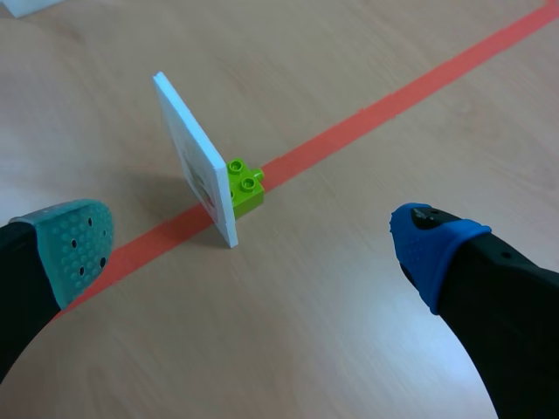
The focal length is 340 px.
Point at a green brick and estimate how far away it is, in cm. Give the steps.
Pixel: (247, 189)
Opposite edges: (244, 162), (250, 210)
Size in the image = √((250 - 244)² + (210 - 162)²) = 48 px
Real size ≈ 3.4 cm
Depth = focal length × real size / size in the image = 340 × 3.4 / 48 = 24.1 cm
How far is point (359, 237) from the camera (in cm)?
24.3
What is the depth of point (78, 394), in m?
0.198
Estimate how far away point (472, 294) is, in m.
0.080
